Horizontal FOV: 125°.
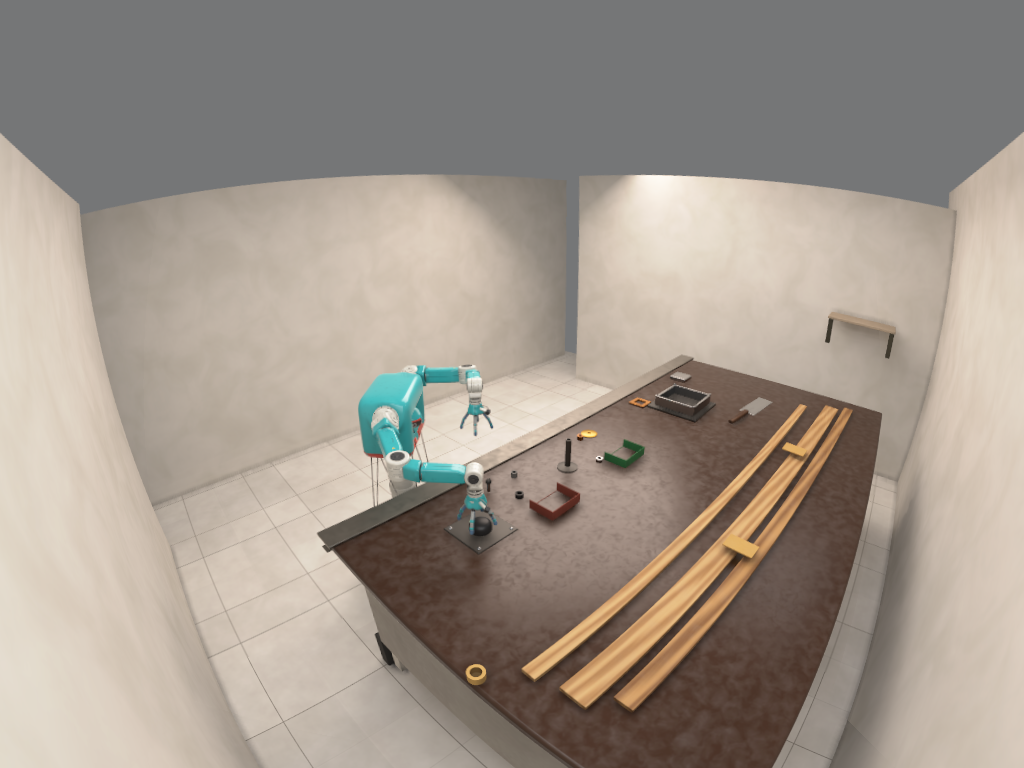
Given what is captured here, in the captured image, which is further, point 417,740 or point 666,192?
point 666,192

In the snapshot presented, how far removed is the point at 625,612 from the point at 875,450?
1.98 metres

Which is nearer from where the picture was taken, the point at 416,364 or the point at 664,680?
the point at 664,680

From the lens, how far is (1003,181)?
3.678 feet

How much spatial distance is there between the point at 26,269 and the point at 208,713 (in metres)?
1.56

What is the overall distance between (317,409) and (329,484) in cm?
84.5

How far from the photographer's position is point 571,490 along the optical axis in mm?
1961

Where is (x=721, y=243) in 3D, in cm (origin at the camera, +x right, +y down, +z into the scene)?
(194.4, -130.4, 392.6)

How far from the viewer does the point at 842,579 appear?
4.399 ft

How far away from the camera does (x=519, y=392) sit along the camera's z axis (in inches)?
208.59

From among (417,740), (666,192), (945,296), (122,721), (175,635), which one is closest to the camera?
(122,721)

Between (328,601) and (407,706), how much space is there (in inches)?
34.24

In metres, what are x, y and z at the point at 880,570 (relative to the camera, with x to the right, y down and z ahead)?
(2.471, 1.250, 2.288)

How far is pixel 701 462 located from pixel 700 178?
9.732ft

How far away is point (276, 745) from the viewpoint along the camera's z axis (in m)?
1.48

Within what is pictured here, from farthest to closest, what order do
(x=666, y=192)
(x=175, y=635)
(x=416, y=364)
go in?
(x=416, y=364) > (x=666, y=192) > (x=175, y=635)

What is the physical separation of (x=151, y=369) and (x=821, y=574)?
14.079ft

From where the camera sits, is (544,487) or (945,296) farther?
(945,296)

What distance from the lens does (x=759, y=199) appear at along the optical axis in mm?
3530

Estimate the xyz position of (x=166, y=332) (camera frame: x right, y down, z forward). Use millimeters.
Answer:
(-2652, -395, 2910)

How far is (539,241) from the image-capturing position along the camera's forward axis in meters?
5.61

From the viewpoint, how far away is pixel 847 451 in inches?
86.04

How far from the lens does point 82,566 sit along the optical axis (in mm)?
679
